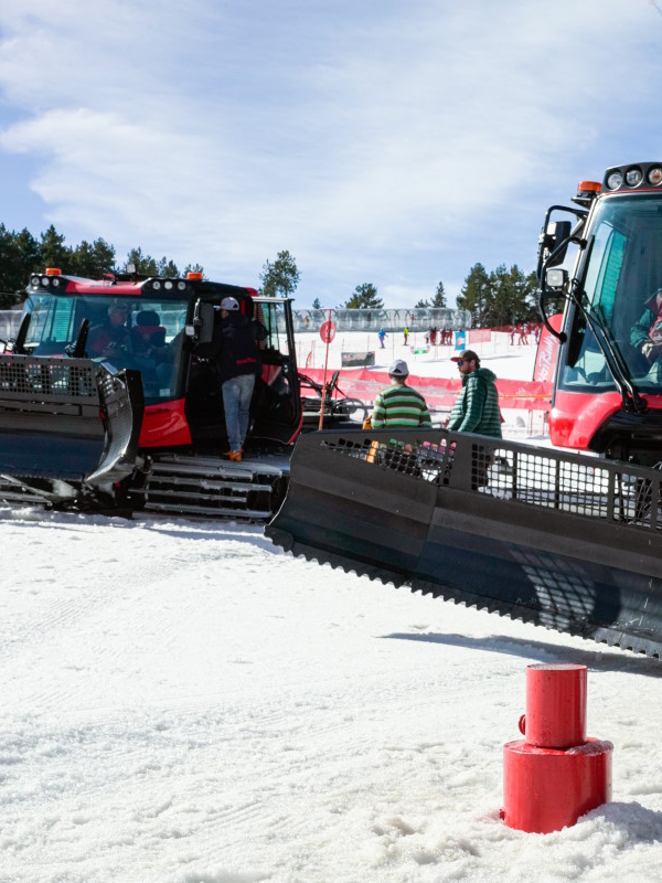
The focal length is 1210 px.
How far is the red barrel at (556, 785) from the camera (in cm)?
371.7
